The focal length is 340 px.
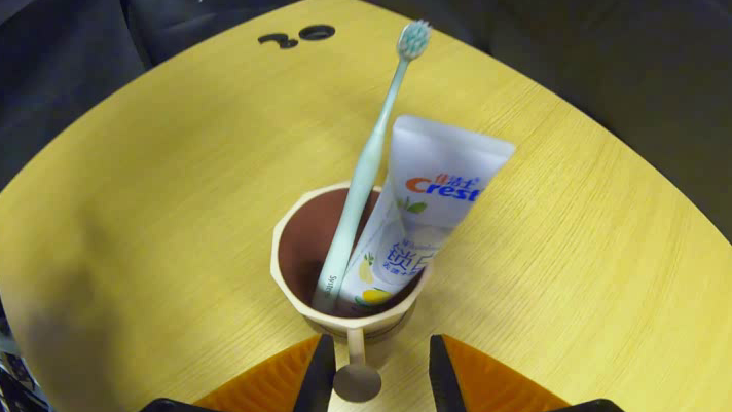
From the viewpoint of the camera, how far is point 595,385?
0.189m

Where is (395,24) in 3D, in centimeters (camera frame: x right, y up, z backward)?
(4.4, 33.7, -46.2)

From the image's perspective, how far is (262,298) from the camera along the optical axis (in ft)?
0.804

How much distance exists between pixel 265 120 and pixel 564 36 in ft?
1.163

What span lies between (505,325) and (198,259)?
0.263 metres

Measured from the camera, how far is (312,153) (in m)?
0.321

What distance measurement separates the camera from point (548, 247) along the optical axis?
0.261m

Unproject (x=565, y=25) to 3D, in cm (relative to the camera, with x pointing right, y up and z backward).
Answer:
(21.0, 21.7, -25.1)

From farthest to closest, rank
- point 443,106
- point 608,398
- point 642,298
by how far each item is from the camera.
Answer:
1. point 443,106
2. point 642,298
3. point 608,398

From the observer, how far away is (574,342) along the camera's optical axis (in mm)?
213

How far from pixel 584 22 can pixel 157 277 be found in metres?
0.499

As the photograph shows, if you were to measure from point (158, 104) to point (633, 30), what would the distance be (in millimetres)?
575

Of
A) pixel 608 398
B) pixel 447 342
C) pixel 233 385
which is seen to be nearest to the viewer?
pixel 233 385

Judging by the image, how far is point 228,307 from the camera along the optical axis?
0.240m

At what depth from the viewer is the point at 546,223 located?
10.72 inches

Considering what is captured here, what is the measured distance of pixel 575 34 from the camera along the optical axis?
0.830 ft

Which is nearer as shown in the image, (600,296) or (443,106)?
(600,296)

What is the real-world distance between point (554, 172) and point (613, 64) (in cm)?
15.5

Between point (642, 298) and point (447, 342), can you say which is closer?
point (447, 342)

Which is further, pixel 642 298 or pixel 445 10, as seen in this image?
pixel 445 10

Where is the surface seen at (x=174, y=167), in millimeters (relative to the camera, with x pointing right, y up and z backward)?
(-211, 45, -316)

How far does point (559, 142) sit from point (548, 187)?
0.078m

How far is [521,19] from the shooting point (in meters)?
0.296
